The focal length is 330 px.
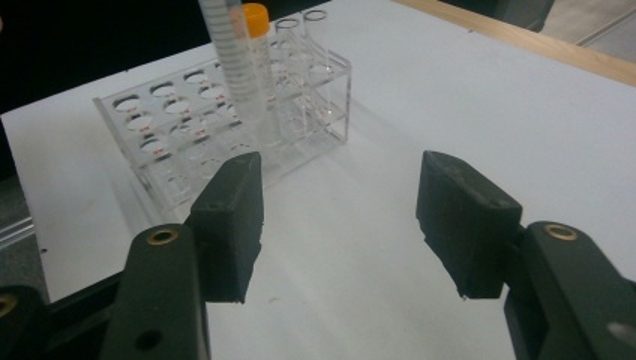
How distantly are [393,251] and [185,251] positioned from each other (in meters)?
0.164

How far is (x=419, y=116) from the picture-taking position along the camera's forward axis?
0.300 meters

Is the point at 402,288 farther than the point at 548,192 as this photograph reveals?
No

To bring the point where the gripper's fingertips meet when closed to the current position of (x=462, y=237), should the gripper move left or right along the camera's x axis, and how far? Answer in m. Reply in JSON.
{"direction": "right", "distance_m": 0.027}

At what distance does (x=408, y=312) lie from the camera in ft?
0.598

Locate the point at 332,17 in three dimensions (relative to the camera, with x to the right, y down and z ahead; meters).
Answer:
(0.021, -0.228, 0.455)

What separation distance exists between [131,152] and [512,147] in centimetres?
27.8

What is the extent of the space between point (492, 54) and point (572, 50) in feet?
0.429

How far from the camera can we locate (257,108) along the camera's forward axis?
6.42 inches

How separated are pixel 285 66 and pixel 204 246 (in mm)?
183

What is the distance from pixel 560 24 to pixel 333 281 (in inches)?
97.80

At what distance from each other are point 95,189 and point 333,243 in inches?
7.54

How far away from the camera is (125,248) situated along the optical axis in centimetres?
21.7

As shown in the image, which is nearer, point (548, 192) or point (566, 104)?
point (548, 192)

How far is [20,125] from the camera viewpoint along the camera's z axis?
0.313 m

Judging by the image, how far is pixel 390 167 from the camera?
0.847ft

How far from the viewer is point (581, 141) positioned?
0.884ft

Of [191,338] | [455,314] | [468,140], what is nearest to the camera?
[191,338]

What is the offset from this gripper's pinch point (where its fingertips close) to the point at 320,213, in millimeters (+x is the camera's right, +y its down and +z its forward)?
(-7, 17, 118)

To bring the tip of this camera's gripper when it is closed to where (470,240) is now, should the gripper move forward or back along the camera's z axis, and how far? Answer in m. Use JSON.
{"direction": "back", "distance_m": 0.035}

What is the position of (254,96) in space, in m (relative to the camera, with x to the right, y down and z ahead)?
(-0.030, -0.040, 0.157)

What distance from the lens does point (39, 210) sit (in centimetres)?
24.1

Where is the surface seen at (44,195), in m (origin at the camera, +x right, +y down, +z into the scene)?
(-0.211, 0.012, 0.250)

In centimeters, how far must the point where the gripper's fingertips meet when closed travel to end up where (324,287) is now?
9.9

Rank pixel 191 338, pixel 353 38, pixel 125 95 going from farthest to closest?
pixel 353 38 → pixel 125 95 → pixel 191 338

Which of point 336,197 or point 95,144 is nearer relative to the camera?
point 336,197

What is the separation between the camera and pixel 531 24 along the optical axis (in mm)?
1610
